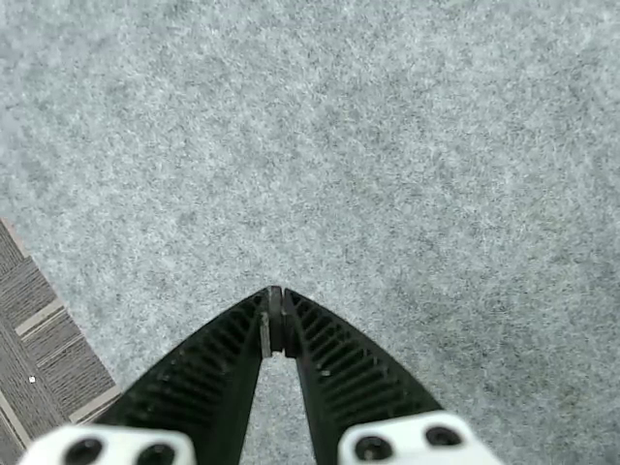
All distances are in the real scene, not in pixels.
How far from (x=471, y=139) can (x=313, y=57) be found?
3.12 inches

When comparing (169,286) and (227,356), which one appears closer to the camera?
(227,356)

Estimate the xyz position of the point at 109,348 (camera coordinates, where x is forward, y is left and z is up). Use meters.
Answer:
(0.222, 0.095, -0.060)

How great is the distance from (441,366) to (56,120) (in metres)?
0.22

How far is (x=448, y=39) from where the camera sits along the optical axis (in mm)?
193

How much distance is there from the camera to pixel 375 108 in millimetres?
199

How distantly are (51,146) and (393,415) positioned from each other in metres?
0.21

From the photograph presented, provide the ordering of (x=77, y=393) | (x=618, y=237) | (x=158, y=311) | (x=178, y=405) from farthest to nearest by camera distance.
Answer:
(x=77, y=393)
(x=158, y=311)
(x=618, y=237)
(x=178, y=405)

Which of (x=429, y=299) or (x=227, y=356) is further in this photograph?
(x=429, y=299)

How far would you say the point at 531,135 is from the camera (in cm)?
19.0

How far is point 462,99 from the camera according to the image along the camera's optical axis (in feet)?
0.63

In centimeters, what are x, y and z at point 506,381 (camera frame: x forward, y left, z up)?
(19.5, -9.1, -6.7)

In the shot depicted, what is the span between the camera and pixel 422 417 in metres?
0.08

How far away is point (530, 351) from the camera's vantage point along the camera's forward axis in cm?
19.3

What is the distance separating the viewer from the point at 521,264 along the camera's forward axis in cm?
19.2

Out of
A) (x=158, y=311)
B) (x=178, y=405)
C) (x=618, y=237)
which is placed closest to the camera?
(x=178, y=405)

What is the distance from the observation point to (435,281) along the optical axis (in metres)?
0.20

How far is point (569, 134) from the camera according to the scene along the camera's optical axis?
7.36 inches

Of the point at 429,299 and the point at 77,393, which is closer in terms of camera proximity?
the point at 429,299

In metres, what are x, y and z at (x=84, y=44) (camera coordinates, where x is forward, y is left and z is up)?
(0.216, 0.105, 0.090)

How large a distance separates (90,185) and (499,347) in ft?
0.68

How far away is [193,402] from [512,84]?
7.07 inches

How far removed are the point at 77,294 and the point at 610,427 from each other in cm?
25.4
